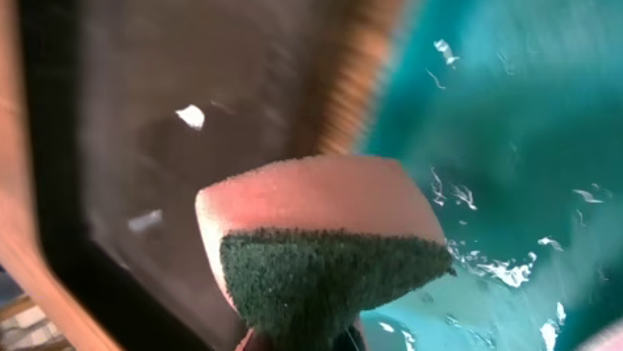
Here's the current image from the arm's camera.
Please identify which of pixel (530, 304) and pixel (242, 222) is nearest the camera.
pixel (242, 222)

Depth estimate for pixel (582, 263), please.
approximately 14.3 cm

When you look at this photo, can you tell me which of the two, pixel (320, 272) or pixel (341, 17), is positioned farther away from the camera that took it?
pixel (341, 17)

pixel (360, 28) or pixel (270, 204) nearer to camera
pixel (270, 204)

how far apart pixel (530, 304) and pixel (270, 204)
approximately 12.6 cm

